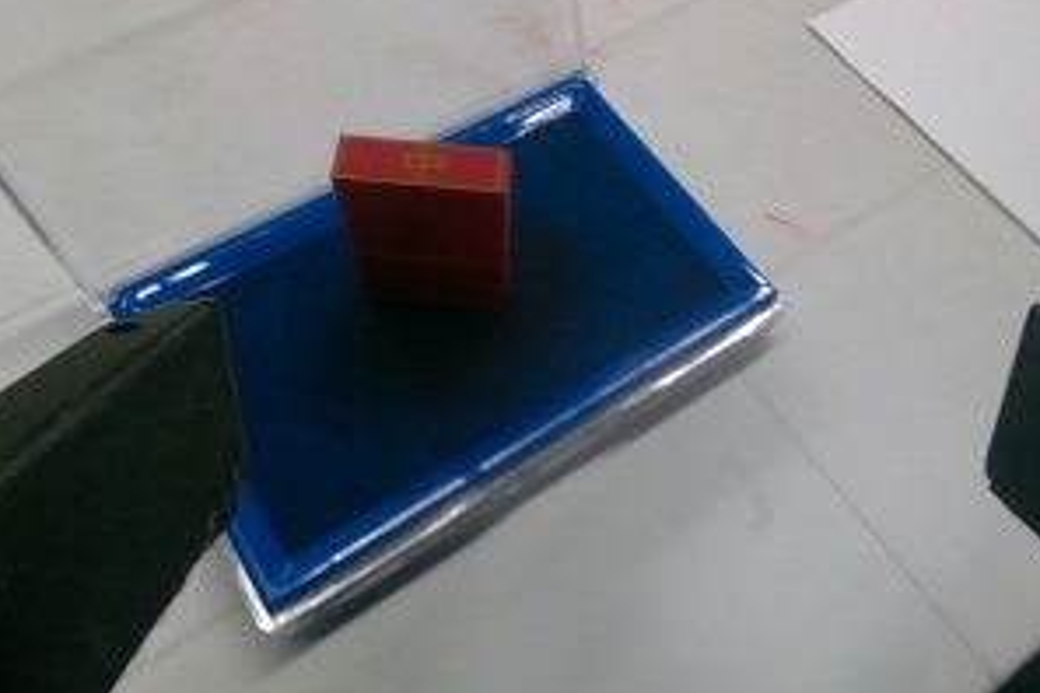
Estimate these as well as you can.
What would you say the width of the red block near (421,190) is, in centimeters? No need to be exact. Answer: Approx. 3 centimeters.
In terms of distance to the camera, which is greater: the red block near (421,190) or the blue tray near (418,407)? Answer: The blue tray.
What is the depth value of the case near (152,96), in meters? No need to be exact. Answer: Approx. 0.21 meters.
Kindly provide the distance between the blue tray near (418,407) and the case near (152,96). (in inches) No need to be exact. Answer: Approx. 5 inches.
